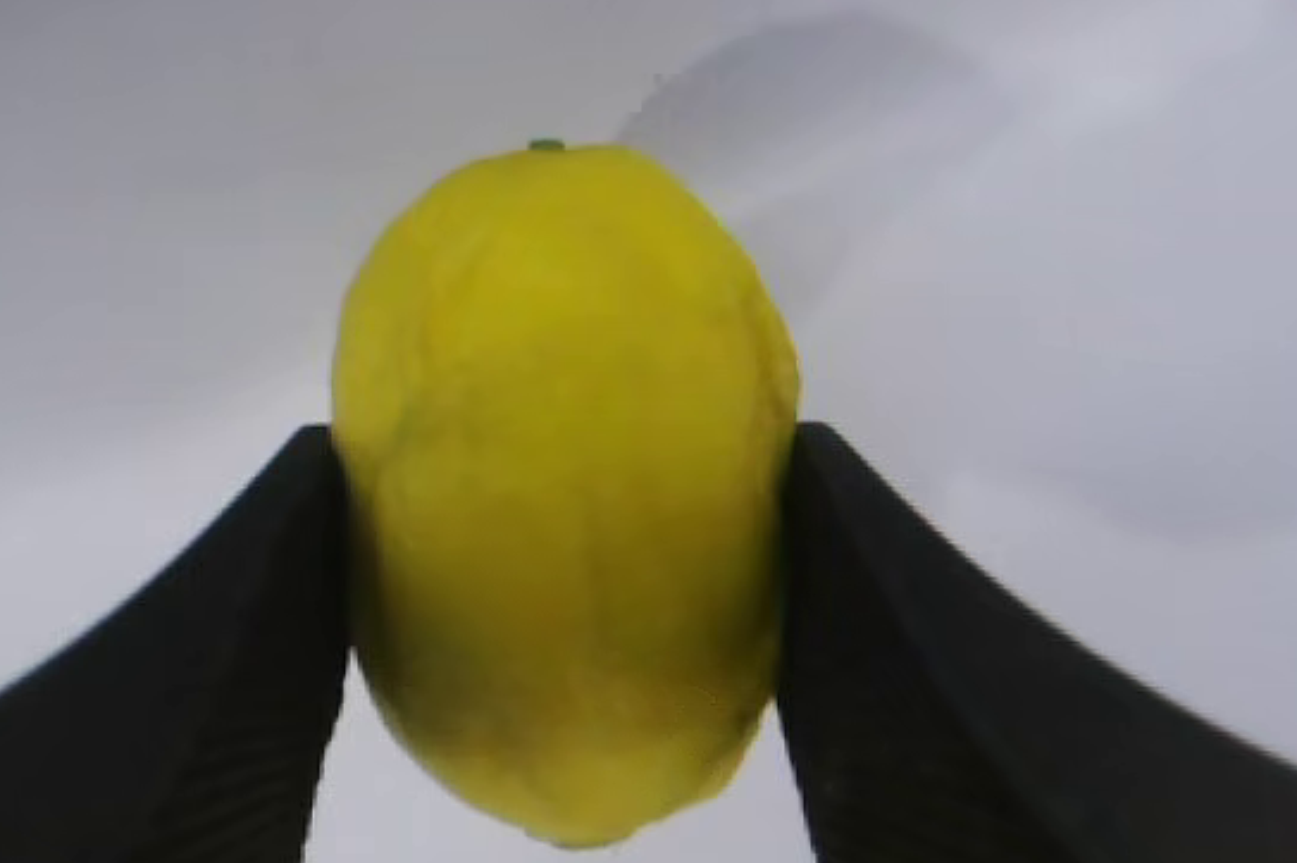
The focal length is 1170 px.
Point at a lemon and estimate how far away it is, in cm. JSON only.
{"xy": [566, 473], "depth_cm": 9.8}
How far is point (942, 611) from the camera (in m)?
0.083
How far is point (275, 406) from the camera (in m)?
0.156
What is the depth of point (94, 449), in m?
0.156
